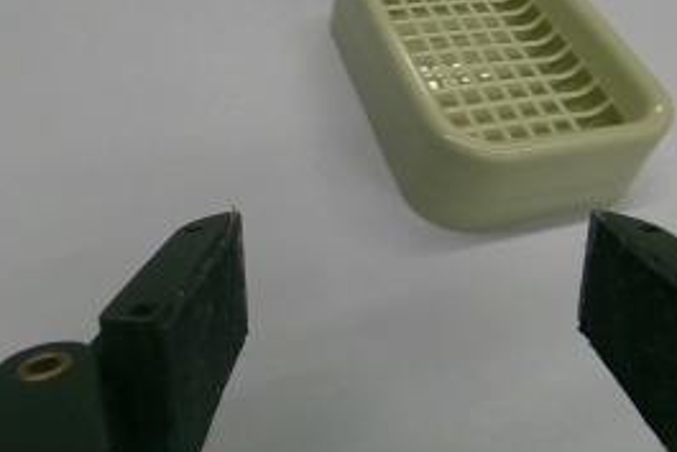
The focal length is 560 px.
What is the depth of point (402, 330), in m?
0.15
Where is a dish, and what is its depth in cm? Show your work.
Pixel: (502, 75)
Edges: (370, 119), (605, 18)
Size in pixels = sqrt((605 - 370)^2 + (119 - 18)^2) = 256 px
Actual size: about 9.3 cm
Depth = focal length * actual size / size in pixels = 560 * 9.3 / 256 = 20.3 cm
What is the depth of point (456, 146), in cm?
15.5
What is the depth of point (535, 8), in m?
0.22
